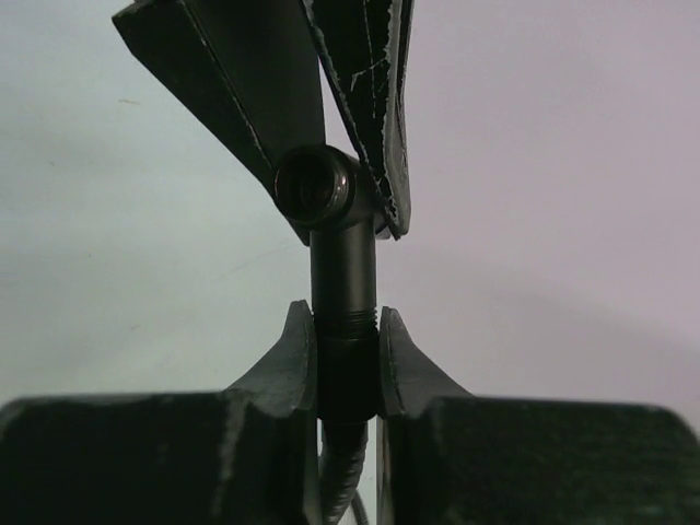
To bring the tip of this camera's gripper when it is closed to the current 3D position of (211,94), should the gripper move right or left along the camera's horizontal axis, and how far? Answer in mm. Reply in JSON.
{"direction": "left", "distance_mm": 39}

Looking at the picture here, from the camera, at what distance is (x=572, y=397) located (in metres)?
0.64

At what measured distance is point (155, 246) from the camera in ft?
1.34

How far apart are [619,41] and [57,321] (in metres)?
0.69

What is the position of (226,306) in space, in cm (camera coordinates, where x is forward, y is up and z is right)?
(45.5, -4.4, -13.6)

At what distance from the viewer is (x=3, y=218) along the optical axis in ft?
1.02

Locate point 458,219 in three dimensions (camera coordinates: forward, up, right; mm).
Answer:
(676, 73, 164)

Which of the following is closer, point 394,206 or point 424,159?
point 394,206

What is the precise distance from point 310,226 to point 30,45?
418 millimetres

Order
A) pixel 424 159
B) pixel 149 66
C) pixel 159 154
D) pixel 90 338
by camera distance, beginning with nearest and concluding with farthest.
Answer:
pixel 149 66
pixel 90 338
pixel 159 154
pixel 424 159

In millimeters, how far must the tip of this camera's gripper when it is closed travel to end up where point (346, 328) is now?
27

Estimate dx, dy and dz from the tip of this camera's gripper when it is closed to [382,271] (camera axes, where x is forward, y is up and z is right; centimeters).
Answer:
(60.3, 0.6, 4.9)

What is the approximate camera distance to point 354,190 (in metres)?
0.12

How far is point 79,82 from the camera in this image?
1.319 feet

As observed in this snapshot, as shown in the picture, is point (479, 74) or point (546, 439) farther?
point (479, 74)

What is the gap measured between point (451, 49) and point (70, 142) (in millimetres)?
525

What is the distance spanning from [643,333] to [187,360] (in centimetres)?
58.2

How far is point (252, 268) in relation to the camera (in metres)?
0.51

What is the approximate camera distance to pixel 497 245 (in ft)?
2.15

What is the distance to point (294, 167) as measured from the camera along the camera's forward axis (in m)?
0.12

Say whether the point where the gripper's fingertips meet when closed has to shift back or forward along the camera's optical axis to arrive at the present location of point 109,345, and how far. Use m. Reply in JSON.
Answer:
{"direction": "forward", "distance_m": 0.192}

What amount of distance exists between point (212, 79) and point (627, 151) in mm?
602

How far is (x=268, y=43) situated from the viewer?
0.13m

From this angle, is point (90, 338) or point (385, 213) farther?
point (90, 338)

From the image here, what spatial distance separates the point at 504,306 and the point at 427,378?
0.62 metres

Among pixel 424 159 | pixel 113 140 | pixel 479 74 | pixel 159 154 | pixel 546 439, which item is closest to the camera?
pixel 546 439

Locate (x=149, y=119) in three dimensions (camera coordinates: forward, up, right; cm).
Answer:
(45.7, 15.7, -22.1)
